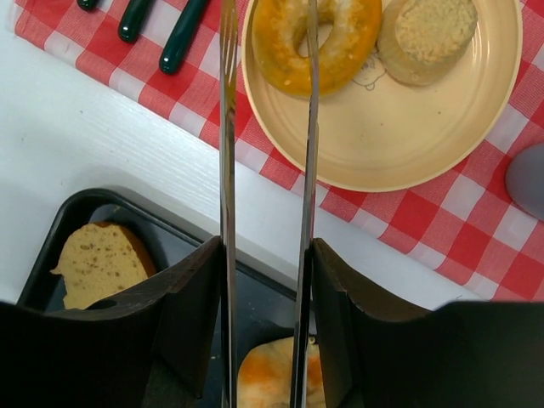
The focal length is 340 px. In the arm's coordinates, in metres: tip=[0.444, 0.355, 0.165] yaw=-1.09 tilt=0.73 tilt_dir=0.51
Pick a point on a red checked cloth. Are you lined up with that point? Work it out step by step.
Red checked cloth: at (442, 229)
Spot straight below the gripper: (279, 200)
Error right in the image ~ 0.136 m
Error up in the image ~ -0.023 m
Image right, in the arm's axes = (cos(yaw), sin(yaw)) = (cos(-1.09), sin(-1.09)) = (0.462, -0.887)
Image up, in the arm's axes = (-sin(yaw), cos(yaw)) = (0.887, 0.462)
Move = error right * image right + error up * image up = 0.136 * (0.462, -0.887) + (-0.023) * (0.887, 0.462) = (0.042, -0.131) m
Target = tip + move = (0.444, 0.355) + (0.042, -0.131) = (0.486, 0.224) m
Length of the move = sqrt(0.042**2 + (-0.131)**2) = 0.138 m
Lined up (within 0.02 m)? 0.138 >= 0.02, so no
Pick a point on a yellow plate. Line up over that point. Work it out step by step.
Yellow plate: at (399, 144)
Spot straight below the gripper: (279, 200)
Error right in the image ~ 0.097 m
Error up in the image ~ 0.047 m
Image right, in the arm's axes = (cos(yaw), sin(yaw)) = (cos(-1.09), sin(-1.09)) = (0.462, -0.887)
Image up, in the arm's axes = (-sin(yaw), cos(yaw)) = (0.887, 0.462)
Move = error right * image right + error up * image up = 0.097 * (0.462, -0.887) + 0.047 * (0.887, 0.462) = (0.087, -0.064) m
Target = tip + move = (0.444, 0.355) + (0.087, -0.064) = (0.531, 0.291) m
Length of the move = sqrt(0.087**2 + (-0.064)**2) = 0.108 m
Lined up before the move (within 0.02 m)? 0.108 >= 0.02, so no
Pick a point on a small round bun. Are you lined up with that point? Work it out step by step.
Small round bun: at (427, 36)
Spot straight below the gripper: (279, 200)
Error right in the image ~ 0.100 m
Error up in the image ~ 0.117 m
Image right, in the arm's axes = (cos(yaw), sin(yaw)) = (cos(-1.09), sin(-1.09)) = (0.462, -0.887)
Image up, in the arm's axes = (-sin(yaw), cos(yaw)) = (0.887, 0.462)
Move = error right * image right + error up * image up = 0.100 * (0.462, -0.887) + 0.117 * (0.887, 0.462) = (0.150, -0.035) m
Target = tip + move = (0.444, 0.355) + (0.150, -0.035) = (0.594, 0.320) m
Length of the move = sqrt(0.150**2 + (-0.035)**2) = 0.154 m
Lined up (within 0.02 m)? 0.154 >= 0.02, so no
